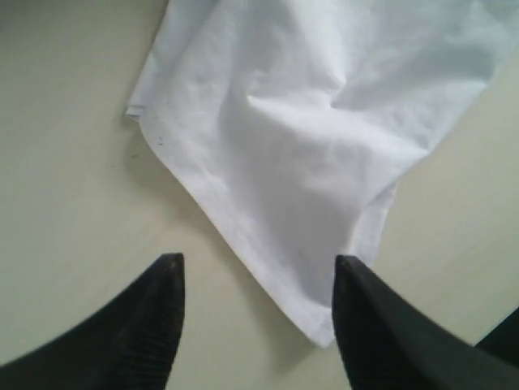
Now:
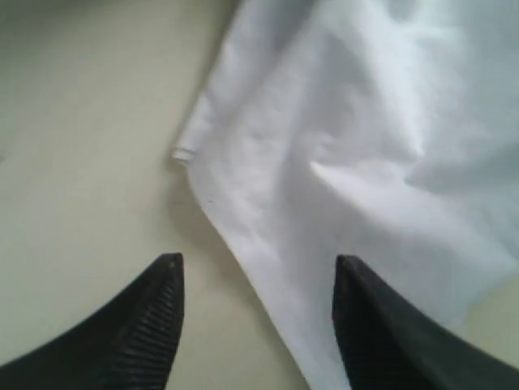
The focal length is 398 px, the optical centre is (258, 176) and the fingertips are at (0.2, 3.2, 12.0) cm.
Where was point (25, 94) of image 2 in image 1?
out of view
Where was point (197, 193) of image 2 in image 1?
[149, 141]
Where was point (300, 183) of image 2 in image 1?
[240, 118]
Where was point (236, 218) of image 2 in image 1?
[186, 157]
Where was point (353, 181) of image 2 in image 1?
[284, 109]
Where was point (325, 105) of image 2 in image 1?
[255, 44]
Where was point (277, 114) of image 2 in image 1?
[215, 57]
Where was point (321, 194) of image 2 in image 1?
[259, 125]
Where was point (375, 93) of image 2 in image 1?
[297, 29]
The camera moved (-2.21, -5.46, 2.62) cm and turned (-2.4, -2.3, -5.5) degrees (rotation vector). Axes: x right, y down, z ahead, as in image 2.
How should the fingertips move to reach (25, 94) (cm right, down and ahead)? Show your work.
In image 1: out of view, so can't triangulate
Estimated depth: about 29.8 cm
Right of the camera: about -17.2 cm
Down from the camera: about -6.1 cm
Offset = (right, down, depth) - fingertips = (-17.2, -6.1, 29.8) - (0.2, 3.2, 12.0) = (-17.4, -9.3, 17.8) cm
Between the fingers? no
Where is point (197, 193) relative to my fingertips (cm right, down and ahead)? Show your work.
In image 1: (149, 141)
Lens distortion: small
Corrected for the turn = (149, 141) rotated by (2.4, 2.3, 5.5) degrees = (170, 115)
Shift in y = 115 - 193 = -78 px
Pixels from centre = 115 - 176 = -61 px
Depth = (focal length * move down - pixels from centre * move ahead) / shift = (398 * (-5.46) - (-61) * 2.62) / (-78) = (-2173.08 - (-159.82)) / (-78) = -2013.26 / (-78) = 25.8 cm
Right of the camera = (x - centre x) * depth / focal length = (197 - 258) * 25.8 / 398 = -4.0 cm
Down from the camera = (y - centre y) * depth / focal length = (193 - 176) * 25.8 / 398 = 1.1 cm
Offset = (right, down, depth) - fingertips = (-4.0, 1.1, 25.8) - (0.2, 3.2, 12.0) = (-4.2, -2.1, 13.8) cm
Between the fingers? no
